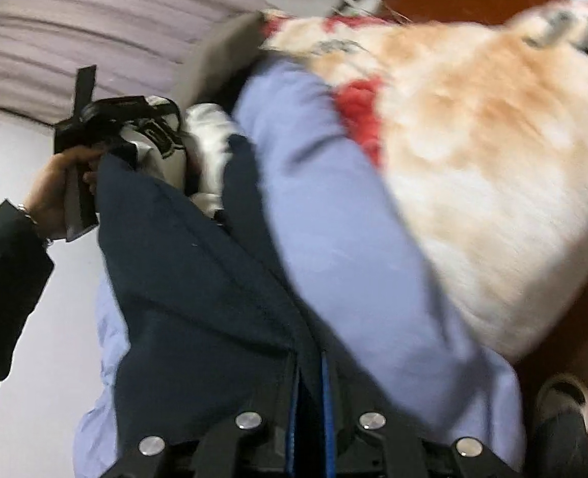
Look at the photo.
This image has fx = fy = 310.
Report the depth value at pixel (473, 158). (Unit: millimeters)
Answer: The camera is 134 mm from pixel (473, 158).
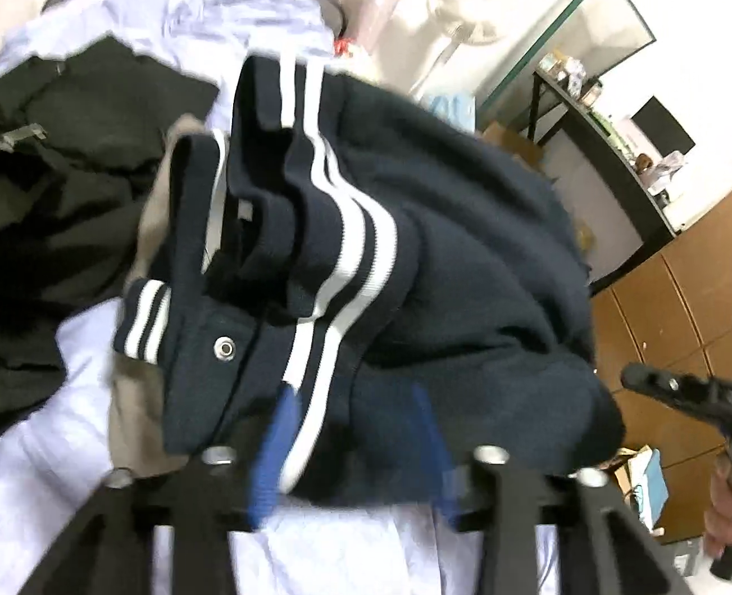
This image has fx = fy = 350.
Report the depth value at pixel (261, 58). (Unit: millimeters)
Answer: The camera is 146 mm from pixel (261, 58).
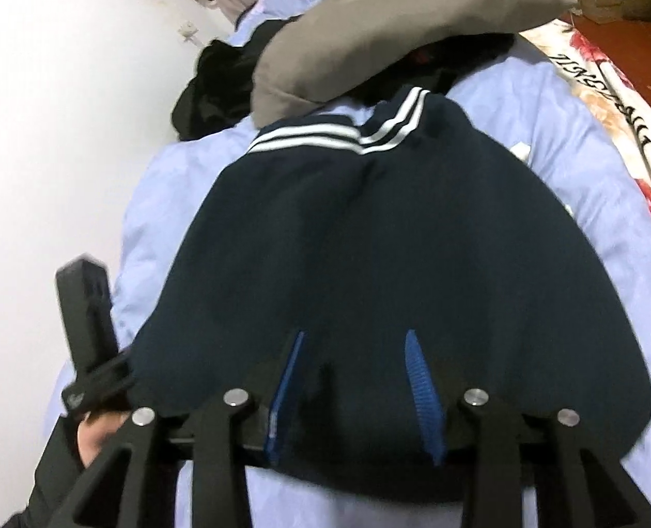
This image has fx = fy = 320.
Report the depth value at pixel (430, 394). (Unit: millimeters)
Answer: The camera is 75 mm from pixel (430, 394).
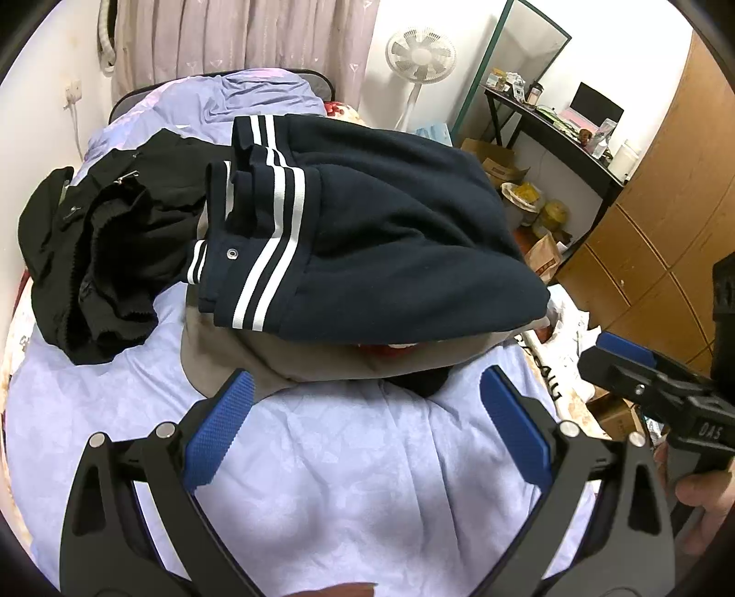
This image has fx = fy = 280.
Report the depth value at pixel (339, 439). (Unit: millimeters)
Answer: The camera is 279 mm from pixel (339, 439).
